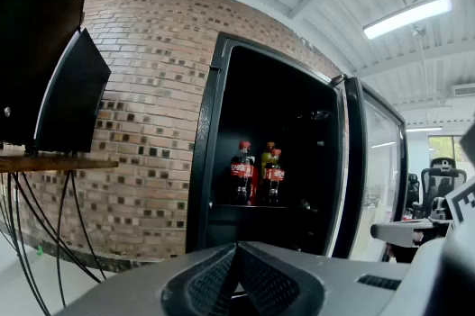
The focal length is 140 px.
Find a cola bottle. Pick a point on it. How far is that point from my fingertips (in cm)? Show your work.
Where the fingertips would meet: pixel (241, 236), depth: about 11.0 cm
Cola bottle: pixel (242, 163), depth: about 33.8 cm
Forward = object depth - fingertip depth = 33.8 - 11.0 = 22.8 cm
Right of the fingertips: about 1.5 cm
Down from the fingertips: about -8.1 cm
Straight-line distance = sqrt(forward^2 + right^2 + down^2) = sqrt(22.8^2 + 1.5^2 + (-8.1)^2) = 24.2 cm
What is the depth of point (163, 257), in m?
0.76
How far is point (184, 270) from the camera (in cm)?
6.7
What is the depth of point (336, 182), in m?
0.31
